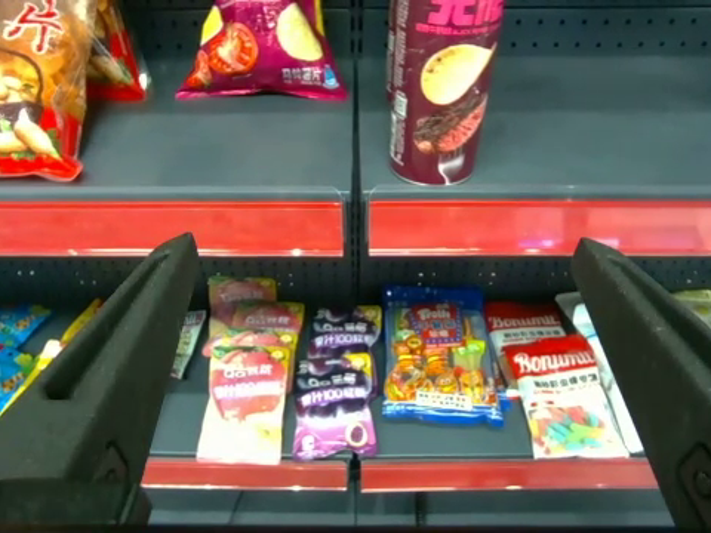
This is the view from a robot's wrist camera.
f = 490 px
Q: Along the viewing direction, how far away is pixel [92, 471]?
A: 7.0 cm
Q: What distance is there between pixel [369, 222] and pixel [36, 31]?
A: 30.5 cm
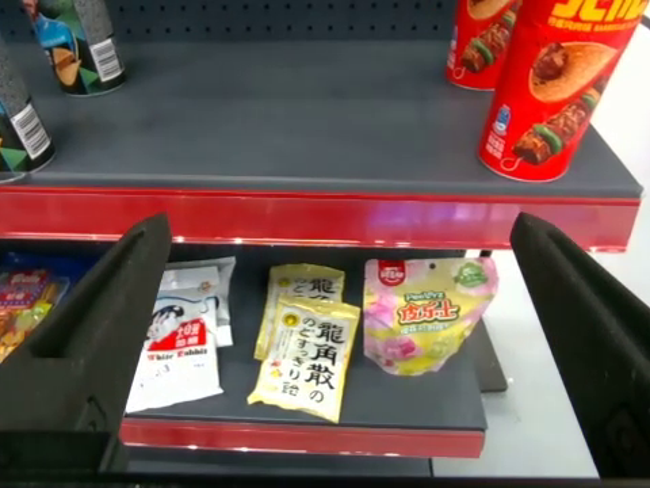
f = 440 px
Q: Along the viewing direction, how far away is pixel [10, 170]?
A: 31.5 cm
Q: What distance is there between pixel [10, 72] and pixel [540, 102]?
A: 35.4 cm
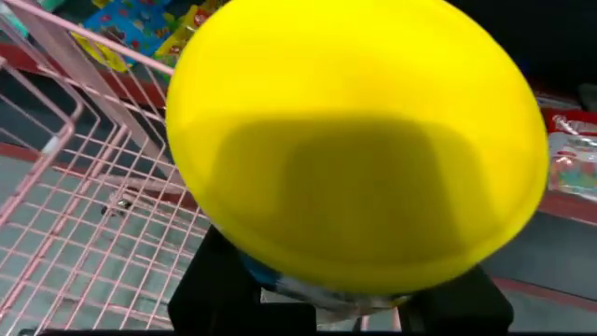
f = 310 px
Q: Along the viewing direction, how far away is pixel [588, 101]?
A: 60.5 cm
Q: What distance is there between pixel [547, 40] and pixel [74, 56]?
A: 79.8 cm
